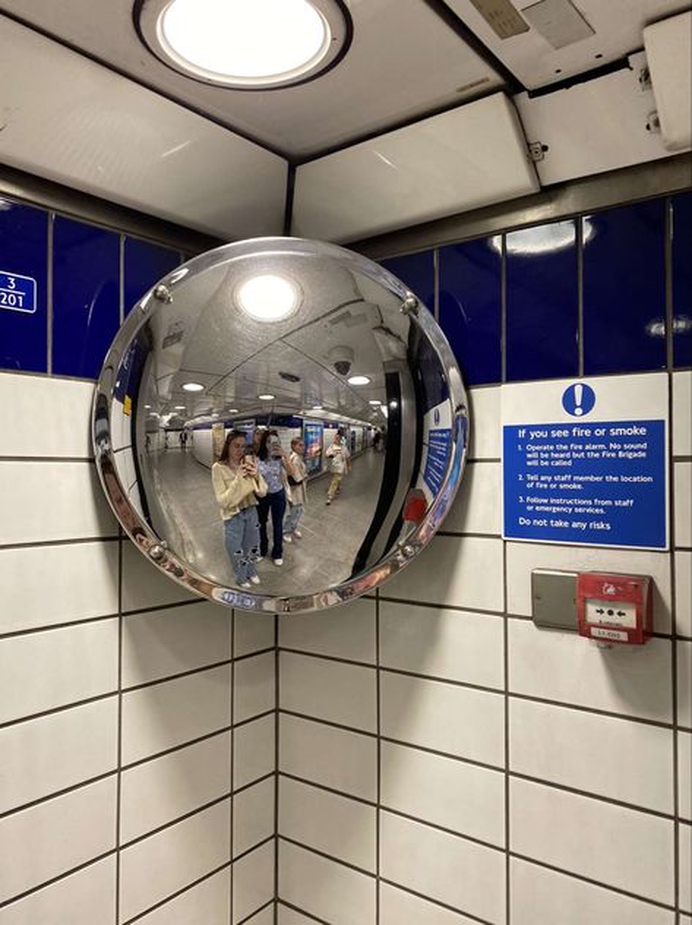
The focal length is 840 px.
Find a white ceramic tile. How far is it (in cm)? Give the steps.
Location: (587, 564)
Opposite edges: (508, 565), (669, 578)
Apparent size = sqrt((669 - 508)^2 + (578 - 565)^2) = 162 px
True size ≈ 19.6 cm
Distance = focal length * true size / apparent size = 840 * 19.6 / 162 = 101.6 cm
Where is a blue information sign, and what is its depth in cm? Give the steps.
Location: (587, 482)
Opposite edges: (504, 476), (664, 488)
Apparent size = sqrt((664 - 504)^2 + (488 - 476)^2) = 160 px
True size ≈ 19.5 cm
Distance = focal length * true size / apparent size = 840 * 19.5 / 160 = 102.4 cm
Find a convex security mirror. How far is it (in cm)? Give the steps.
Location: (281, 426)
Opposite edges: (135, 306), (425, 543)
Apparent size = sqrt((425 - 135)^2 + (543 - 306)^2) = 375 px
True size ≈ 46.3 cm
Distance = focal length * true size / apparent size = 840 * 46.3 / 375 = 103.7 cm
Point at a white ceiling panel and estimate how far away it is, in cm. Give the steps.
Location: (416, 173)
Opposite edges: (296, 211), (524, 141)
Apparent size = sqrt((524 - 296)^2 + (211 - 141)^2) = 239 px
True size ≈ 30.3 cm
Distance = focal length * true size / apparent size = 840 * 30.3 / 239 = 106.5 cm
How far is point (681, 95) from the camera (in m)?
0.87
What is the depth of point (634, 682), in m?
0.97
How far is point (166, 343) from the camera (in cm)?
102.6
